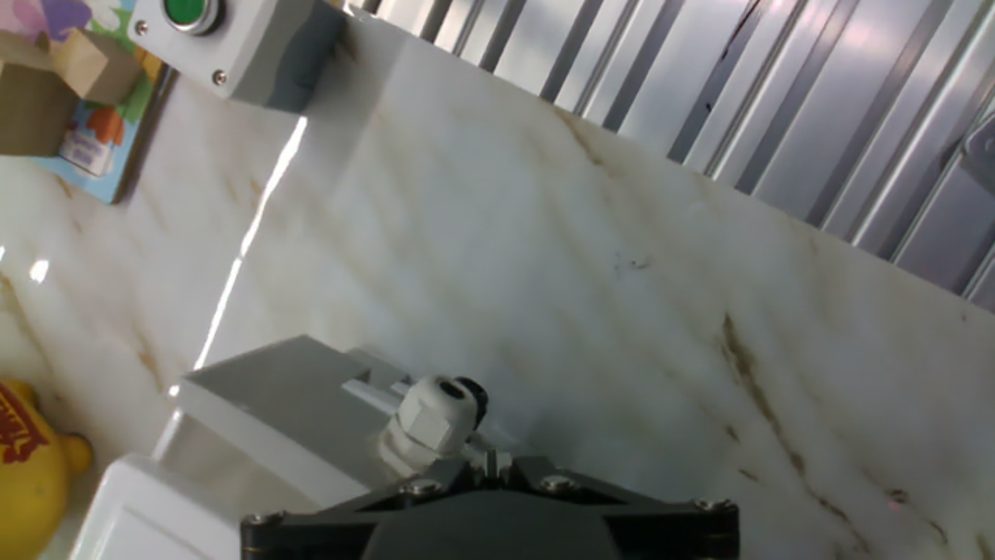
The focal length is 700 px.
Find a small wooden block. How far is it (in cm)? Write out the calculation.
Location: (98, 67)
Edges: (77, 91), (115, 43)
Span in the image = √((115 - 77)² + (91 - 43)²) = 61 px
Actual span ≈ 3.7 cm
Depth = focal length × actual span / span in the image = 700 × 3.7 / 61 = 42.5 cm
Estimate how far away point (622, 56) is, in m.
0.387
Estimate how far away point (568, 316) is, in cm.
40.6
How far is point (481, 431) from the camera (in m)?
0.399
